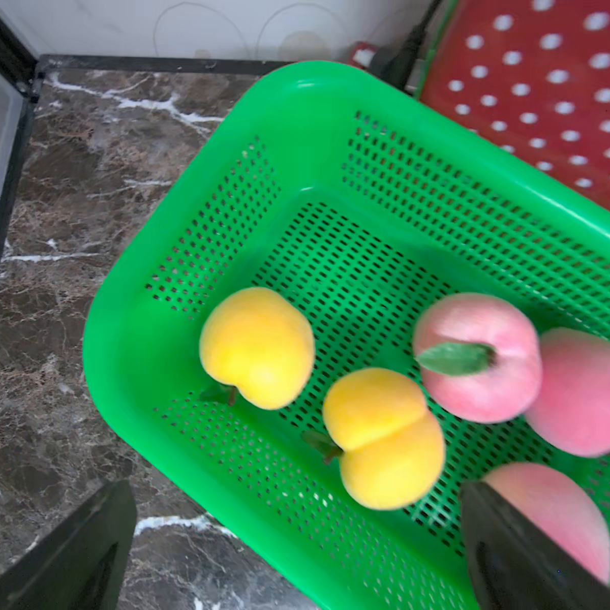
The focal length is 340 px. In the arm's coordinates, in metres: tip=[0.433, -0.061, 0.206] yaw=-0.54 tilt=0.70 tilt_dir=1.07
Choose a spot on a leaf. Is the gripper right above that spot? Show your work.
Leaf: pixel (449, 359)
Where the gripper would land: (301, 427)
Gap right in the picture: about 0.093 m
Gap up in the picture: about 0.045 m
Picture right, in the arm's axes = (cos(yaw), sin(yaw)) = (cos(-0.54), sin(-0.54)) = (0.858, -0.514)
Picture up, in the arm's axes = (-sin(yaw), cos(yaw)) = (0.514, 0.858)
Move = gap right * picture right + gap up * picture up = 0.093 * (0.858, -0.514) + 0.045 * (0.514, 0.858) = (0.103, -0.009) m
New position = tip + move = (0.433, -0.061) + (0.103, -0.009) = (0.536, -0.070) m
Distance to move = sqrt(0.103^2 + (-0.009)^2) = 0.103 m
Lined up (within 0.02 m)? 0.103 >= 0.02, so no
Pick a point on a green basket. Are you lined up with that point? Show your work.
Green basket: pixel (340, 200)
Where the gripper would land: (301, 427)
Gap right in the picture: about 0.037 m
Gap up in the picture: about 0.184 m
Picture right, in the arm's axes = (cos(yaw), sin(yaw)) = (cos(-0.54), sin(-0.54)) = (0.858, -0.514)
Picture up, in the arm's axes = (-sin(yaw), cos(yaw)) = (0.514, 0.858)
Move = gap right * picture right + gap up * picture up = 0.037 * (0.858, -0.514) + 0.184 * (0.514, 0.858) = (0.126, 0.139) m
New position = tip + move = (0.433, -0.061) + (0.126, 0.139) = (0.559, 0.078) m
Distance to move = sqrt(0.126^2 + 0.139^2) = 0.188 m
Lined up (within 0.02 m)? 0.188 >= 0.02, so no
